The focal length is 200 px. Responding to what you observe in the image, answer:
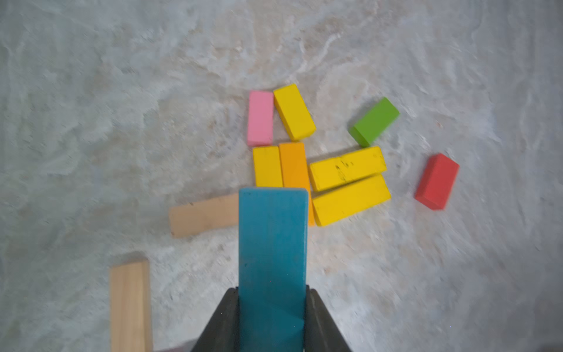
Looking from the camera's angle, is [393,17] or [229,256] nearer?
[229,256]

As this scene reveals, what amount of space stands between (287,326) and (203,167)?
0.575 feet

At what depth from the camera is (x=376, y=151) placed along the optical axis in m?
0.227

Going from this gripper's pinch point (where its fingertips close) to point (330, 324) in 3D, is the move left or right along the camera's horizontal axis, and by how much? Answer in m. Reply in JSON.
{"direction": "right", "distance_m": 0.019}

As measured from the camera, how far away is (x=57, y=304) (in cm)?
18.2

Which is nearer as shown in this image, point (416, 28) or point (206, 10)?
point (206, 10)

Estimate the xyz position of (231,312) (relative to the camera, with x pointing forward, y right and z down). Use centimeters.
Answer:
(7.5, -1.6, 4.5)

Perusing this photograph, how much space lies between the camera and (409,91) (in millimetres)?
265

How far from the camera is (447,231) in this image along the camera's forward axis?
0.235m

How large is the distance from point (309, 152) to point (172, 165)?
15.4cm

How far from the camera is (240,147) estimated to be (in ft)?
0.738

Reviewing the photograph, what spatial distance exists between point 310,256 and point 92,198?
232 mm

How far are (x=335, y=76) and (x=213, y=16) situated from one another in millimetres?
172

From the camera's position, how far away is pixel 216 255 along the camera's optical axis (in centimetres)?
20.3

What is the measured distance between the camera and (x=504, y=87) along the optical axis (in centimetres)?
28.2

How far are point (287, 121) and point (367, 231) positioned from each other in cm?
15.0

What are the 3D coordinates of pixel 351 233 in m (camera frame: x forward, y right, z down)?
(0.222, 0.088, 0.051)

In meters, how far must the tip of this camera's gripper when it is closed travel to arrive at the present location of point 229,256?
0.119

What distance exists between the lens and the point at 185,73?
23.4 cm

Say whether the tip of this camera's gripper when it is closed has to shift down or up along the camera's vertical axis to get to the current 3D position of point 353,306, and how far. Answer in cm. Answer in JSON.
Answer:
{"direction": "down", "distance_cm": 7.1}

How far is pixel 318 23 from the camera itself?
0.268 metres

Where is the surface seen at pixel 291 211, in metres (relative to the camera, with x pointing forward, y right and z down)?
(0.082, 0.008, 0.011)

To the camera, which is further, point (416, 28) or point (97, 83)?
point (416, 28)

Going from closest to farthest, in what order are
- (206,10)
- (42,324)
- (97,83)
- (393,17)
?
(42,324), (97,83), (206,10), (393,17)

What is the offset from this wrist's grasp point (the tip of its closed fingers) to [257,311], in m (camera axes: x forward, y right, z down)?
(-0.014, -0.007, -0.001)

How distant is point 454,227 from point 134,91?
40.6cm

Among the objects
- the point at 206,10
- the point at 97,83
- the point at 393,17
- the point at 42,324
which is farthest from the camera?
the point at 393,17
